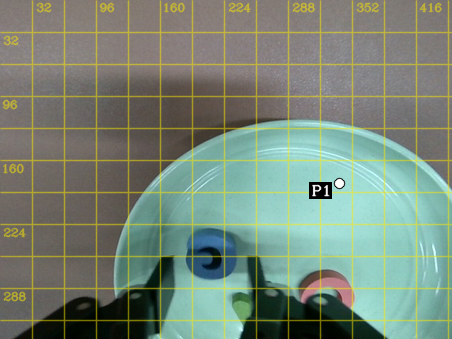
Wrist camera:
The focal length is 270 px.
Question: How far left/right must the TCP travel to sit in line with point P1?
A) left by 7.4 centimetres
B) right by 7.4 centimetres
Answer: B

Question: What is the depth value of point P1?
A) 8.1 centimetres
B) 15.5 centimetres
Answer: B

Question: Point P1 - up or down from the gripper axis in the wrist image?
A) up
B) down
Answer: A

